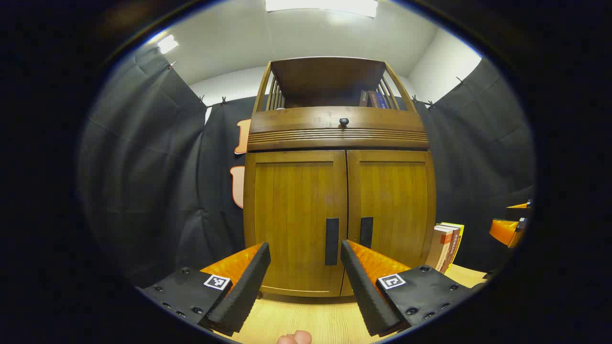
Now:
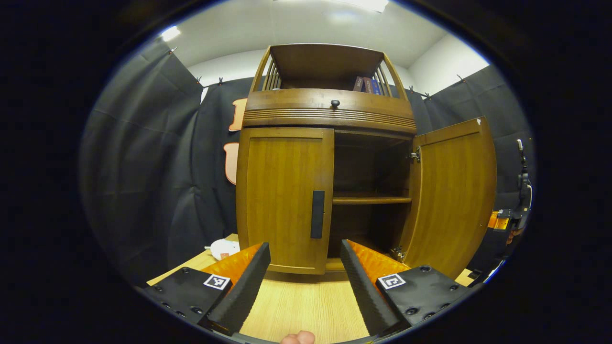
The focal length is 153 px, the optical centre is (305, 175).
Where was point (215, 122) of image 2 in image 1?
[221, 144]
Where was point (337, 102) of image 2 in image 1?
[346, 120]
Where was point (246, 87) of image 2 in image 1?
[250, 107]
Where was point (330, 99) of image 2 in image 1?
[338, 117]
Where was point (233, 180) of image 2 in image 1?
[241, 205]
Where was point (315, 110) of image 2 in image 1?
[323, 130]
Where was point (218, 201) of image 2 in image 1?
[226, 224]
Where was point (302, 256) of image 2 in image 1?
[316, 281]
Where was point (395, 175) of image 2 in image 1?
hidden
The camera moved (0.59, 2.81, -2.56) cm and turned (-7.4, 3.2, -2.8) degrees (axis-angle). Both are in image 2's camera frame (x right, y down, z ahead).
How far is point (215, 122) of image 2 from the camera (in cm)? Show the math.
In image 1: (221, 144)
Lens distortion: too large to triangulate
Depth ≈ 96.6 cm
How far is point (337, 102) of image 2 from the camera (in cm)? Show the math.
In image 1: (346, 120)
Lens distortion: too large to triangulate
Depth ≈ 39.3 cm
